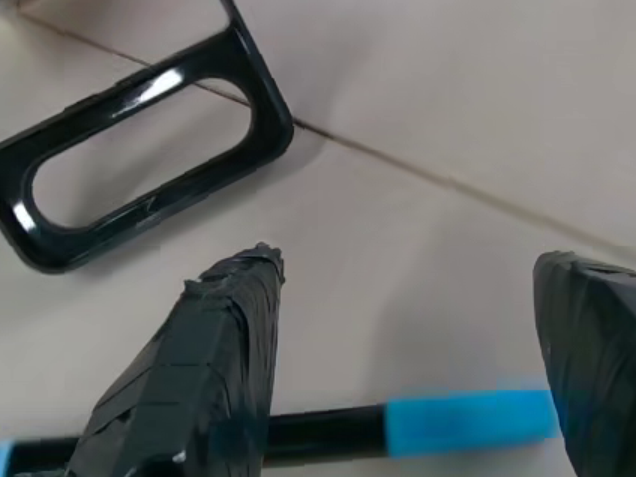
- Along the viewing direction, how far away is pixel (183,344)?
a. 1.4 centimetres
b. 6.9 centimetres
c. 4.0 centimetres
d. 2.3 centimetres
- b
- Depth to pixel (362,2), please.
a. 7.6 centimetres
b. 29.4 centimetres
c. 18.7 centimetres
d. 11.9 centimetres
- c
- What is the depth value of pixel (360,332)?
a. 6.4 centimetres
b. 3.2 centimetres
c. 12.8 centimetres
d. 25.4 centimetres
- c
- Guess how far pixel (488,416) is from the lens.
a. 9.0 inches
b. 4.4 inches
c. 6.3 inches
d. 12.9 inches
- b
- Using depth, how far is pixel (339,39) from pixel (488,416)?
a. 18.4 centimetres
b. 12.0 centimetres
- b
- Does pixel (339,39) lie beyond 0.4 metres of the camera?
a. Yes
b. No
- b
